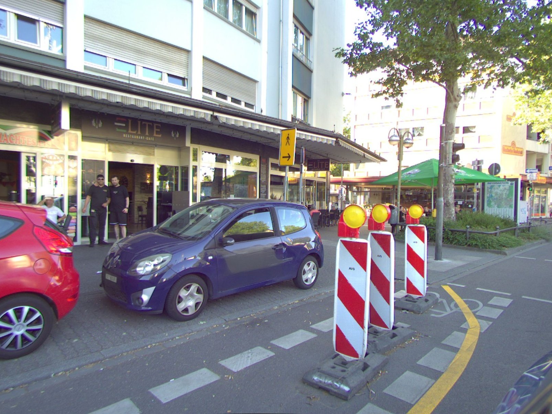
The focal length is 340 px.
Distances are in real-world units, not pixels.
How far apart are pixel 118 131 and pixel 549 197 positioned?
1566 inches

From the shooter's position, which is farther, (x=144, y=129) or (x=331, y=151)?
(x=331, y=151)

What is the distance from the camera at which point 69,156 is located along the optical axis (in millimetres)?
8326

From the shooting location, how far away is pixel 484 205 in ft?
53.7

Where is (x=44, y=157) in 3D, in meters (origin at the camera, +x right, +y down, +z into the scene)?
(-5.55, -1.15, 7.94)

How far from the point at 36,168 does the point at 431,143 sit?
104 ft

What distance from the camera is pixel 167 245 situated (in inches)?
165

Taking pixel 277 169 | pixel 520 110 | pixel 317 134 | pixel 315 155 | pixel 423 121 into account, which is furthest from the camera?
pixel 423 121

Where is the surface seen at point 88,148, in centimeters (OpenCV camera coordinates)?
(-522, -158, 928)

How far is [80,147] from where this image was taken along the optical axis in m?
9.14

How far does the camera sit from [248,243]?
4883 mm

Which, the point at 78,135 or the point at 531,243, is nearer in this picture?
the point at 78,135

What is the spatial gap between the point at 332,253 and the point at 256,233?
414cm

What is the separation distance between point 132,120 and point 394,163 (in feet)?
93.8

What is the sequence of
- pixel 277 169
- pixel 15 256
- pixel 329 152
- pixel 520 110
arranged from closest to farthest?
pixel 15 256, pixel 277 169, pixel 329 152, pixel 520 110

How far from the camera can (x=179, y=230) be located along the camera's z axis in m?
4.71

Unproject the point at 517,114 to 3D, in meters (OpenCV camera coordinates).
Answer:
(17.77, -6.56, 26.11)

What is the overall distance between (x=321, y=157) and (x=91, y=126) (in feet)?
36.8

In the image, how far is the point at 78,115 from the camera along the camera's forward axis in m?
8.40

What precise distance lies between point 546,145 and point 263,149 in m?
33.2

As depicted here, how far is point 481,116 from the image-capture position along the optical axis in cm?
3028

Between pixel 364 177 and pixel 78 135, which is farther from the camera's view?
pixel 364 177

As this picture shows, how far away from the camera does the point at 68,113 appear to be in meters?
7.11
